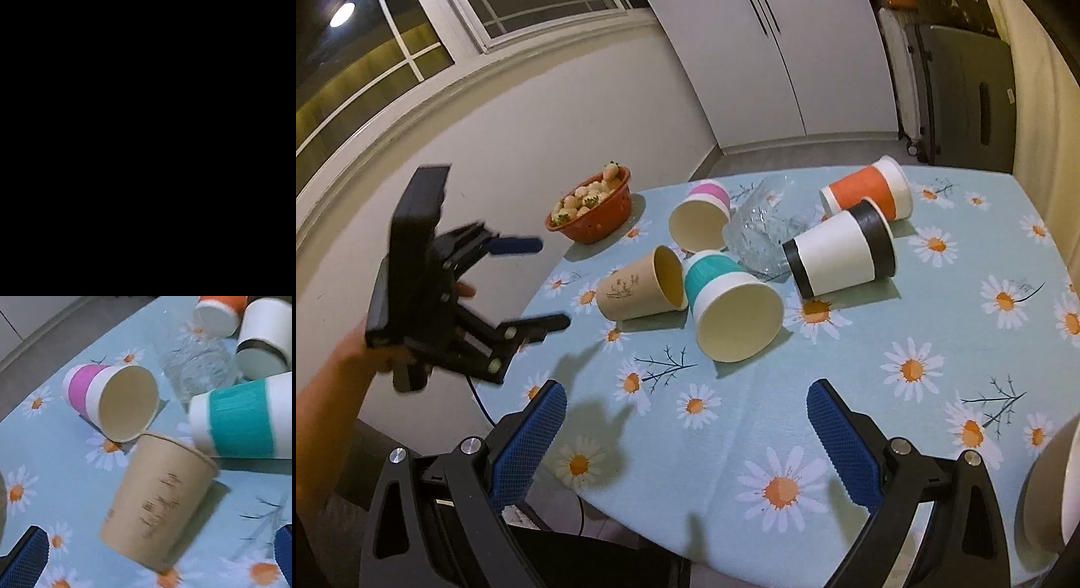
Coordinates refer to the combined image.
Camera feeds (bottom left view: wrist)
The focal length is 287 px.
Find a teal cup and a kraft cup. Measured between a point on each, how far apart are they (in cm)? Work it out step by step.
Teal cup: at (251, 423), depth: about 19.9 cm
Kraft cup: at (158, 501), depth: about 19.1 cm
Gap across the image: about 8.6 cm
Depth gap = 19.9 - 19.1 = 0.8 cm
Straight-line distance = sqrt(gap across the image^2 + depth gap^2) = sqrt(8.6^2 + 0.8^2) = 8.6 cm
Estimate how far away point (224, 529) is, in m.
0.222
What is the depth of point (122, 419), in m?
0.267
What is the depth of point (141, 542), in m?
0.188
